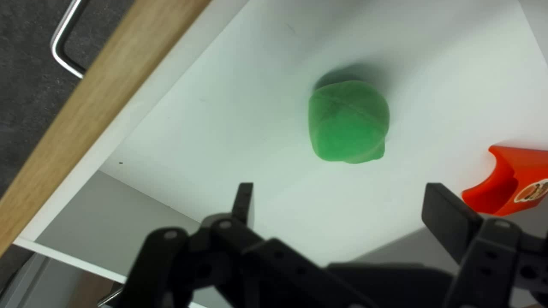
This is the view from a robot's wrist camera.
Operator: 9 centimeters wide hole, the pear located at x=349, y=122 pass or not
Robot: yes
